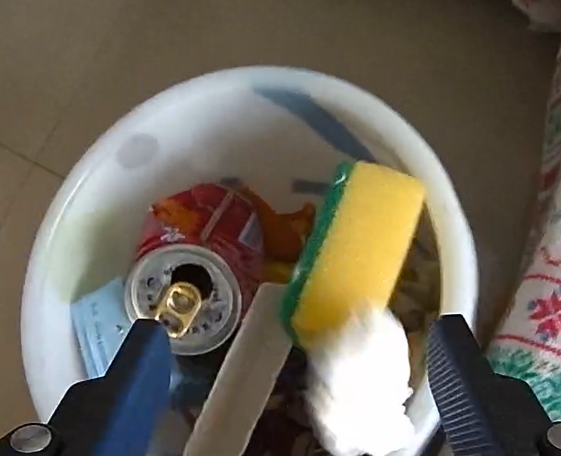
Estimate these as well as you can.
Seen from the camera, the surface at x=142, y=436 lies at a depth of 9 cm.
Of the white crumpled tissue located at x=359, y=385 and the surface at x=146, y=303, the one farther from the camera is the surface at x=146, y=303.
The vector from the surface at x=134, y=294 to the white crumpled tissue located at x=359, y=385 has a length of 11 cm.
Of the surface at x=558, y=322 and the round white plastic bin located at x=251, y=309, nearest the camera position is the surface at x=558, y=322.
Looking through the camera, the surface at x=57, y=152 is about 63 cm away.
